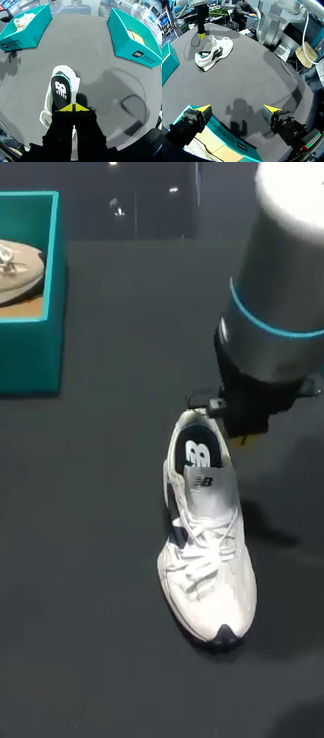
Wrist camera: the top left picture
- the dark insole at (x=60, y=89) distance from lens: 0.190 m.
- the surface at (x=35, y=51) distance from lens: 0.293 m.
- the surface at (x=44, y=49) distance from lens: 0.297 m.
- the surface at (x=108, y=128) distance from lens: 0.254 m.
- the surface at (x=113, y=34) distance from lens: 0.303 m.
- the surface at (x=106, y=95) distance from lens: 0.279 m.
